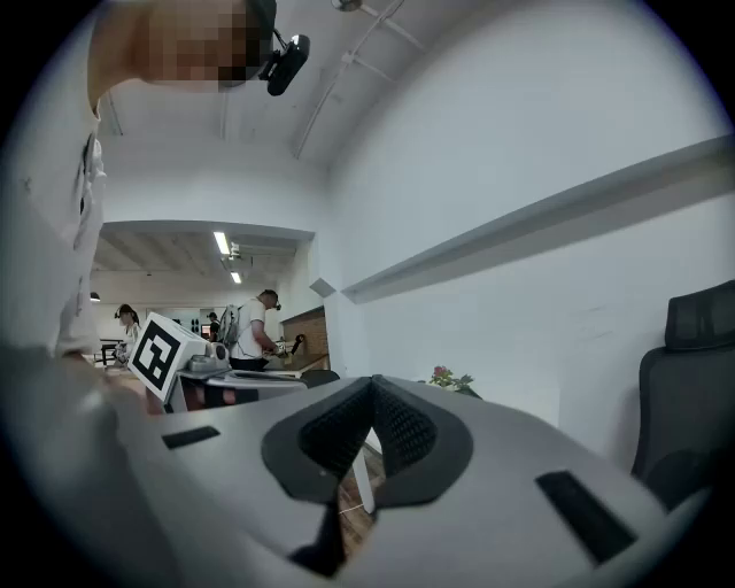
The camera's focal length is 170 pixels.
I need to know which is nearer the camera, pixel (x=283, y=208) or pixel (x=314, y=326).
pixel (x=283, y=208)

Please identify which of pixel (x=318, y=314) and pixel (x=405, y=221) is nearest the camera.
pixel (x=405, y=221)

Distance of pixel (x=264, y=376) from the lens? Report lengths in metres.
approximately 0.20 m

